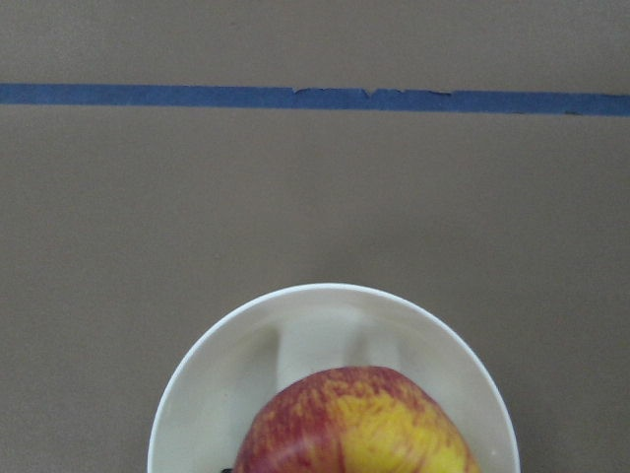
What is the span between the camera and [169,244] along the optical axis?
0.204 metres

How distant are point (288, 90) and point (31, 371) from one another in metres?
0.171

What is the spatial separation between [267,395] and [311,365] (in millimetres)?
21

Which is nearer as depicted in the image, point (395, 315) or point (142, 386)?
point (395, 315)

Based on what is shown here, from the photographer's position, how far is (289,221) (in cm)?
20.1

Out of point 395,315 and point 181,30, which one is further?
point 181,30

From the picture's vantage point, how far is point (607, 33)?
0.196 m

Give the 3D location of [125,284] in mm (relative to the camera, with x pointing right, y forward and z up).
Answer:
(-85, 205, -21)

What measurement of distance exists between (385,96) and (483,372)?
0.121 meters

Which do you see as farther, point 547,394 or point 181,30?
point 181,30

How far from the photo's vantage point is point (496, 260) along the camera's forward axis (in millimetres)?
193

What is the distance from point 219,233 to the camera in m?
0.203

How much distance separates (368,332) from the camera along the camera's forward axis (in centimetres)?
17.7

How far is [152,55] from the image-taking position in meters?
0.210

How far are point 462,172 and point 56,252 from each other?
7.27 inches

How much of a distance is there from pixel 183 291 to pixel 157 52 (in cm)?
11.0

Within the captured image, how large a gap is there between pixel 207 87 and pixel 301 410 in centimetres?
14.7

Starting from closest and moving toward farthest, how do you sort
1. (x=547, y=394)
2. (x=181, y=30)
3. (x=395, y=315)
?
(x=395, y=315) → (x=547, y=394) → (x=181, y=30)

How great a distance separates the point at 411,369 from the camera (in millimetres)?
175

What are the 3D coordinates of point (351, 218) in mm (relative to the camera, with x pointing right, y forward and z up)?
(16, 199, 9)

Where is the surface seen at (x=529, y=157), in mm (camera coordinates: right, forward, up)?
(92, 195, 35)

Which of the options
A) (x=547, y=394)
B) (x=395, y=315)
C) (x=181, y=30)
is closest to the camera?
(x=395, y=315)

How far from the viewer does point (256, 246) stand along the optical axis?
0.201 m
